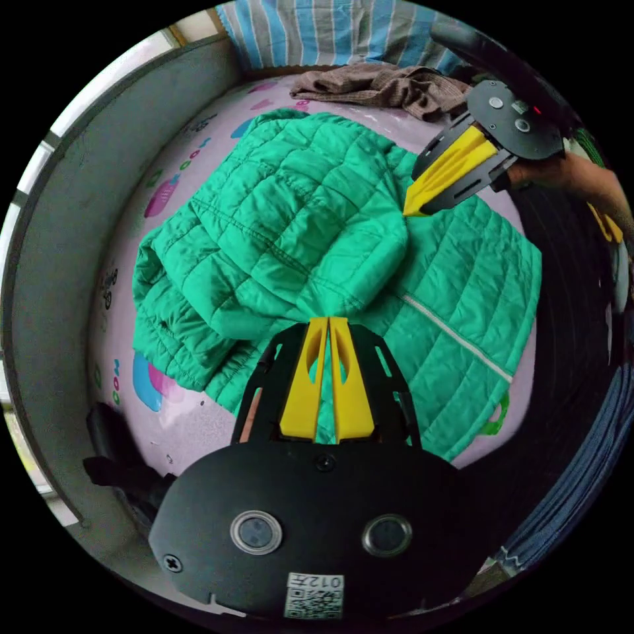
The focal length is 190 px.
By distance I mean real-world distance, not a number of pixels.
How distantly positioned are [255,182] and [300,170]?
0.171ft

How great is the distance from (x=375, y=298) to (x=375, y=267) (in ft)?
0.128

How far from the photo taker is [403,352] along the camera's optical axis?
175 mm

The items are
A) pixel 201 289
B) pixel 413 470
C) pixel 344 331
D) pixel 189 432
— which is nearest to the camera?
pixel 413 470

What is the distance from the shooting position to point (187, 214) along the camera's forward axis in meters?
0.174

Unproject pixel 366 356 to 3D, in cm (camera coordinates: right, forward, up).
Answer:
(2.4, 9.2, -1.7)

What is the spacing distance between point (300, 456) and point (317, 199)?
21.6 cm

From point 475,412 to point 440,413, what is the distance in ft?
0.164

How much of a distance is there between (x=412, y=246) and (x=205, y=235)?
0.237 m

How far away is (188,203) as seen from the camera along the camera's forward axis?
0.575 ft

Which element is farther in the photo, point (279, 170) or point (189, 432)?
point (189, 432)

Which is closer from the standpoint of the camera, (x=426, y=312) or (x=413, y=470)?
(x=413, y=470)

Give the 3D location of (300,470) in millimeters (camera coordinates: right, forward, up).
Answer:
(-6, 44, -44)

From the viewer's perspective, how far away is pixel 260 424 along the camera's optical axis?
61 millimetres

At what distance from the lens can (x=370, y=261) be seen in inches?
6.45

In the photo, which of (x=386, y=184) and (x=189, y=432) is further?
(x=189, y=432)

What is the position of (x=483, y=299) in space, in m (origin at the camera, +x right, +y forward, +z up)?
(0.194, 0.168, 0.027)

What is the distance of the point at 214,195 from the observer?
170 millimetres

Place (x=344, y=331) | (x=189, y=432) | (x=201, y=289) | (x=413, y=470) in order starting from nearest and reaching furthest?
1. (x=413, y=470)
2. (x=344, y=331)
3. (x=201, y=289)
4. (x=189, y=432)

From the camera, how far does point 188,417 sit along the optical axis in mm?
229

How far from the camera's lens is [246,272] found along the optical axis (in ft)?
0.571

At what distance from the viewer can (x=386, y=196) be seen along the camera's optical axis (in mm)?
180

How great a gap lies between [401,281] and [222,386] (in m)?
0.234
